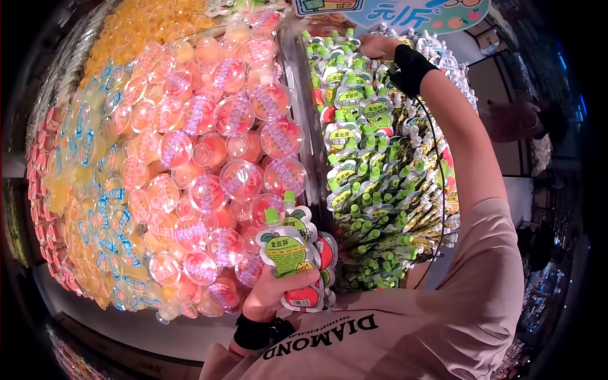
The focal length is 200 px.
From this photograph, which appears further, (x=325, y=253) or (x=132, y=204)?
(x=132, y=204)

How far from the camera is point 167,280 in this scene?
1.024 ft

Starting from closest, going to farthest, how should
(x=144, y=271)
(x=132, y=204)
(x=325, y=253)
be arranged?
1. (x=325, y=253)
2. (x=132, y=204)
3. (x=144, y=271)

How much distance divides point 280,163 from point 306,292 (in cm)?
21.0

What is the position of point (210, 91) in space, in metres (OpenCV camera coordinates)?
(-0.201, -0.227, 0.372)

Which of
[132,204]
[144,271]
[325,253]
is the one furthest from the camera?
[144,271]

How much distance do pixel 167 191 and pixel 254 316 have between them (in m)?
0.279

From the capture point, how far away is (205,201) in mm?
330

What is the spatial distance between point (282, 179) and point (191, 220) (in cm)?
19.2

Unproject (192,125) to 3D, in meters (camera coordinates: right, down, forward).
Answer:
(-0.191, -0.117, 0.302)

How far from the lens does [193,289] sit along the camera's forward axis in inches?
14.33

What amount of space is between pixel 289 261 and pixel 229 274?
272 millimetres

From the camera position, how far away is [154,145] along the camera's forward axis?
28.8 centimetres

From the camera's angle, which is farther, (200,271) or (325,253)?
(200,271)

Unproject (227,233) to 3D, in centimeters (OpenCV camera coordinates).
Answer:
(-13.2, 8.0, 34.3)

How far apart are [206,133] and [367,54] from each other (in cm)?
39.7

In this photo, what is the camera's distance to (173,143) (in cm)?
29.7

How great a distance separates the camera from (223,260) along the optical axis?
0.334 meters

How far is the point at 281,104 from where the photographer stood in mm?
314

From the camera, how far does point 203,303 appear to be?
37.4cm

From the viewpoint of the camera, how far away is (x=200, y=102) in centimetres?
29.7

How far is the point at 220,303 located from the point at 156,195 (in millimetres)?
271
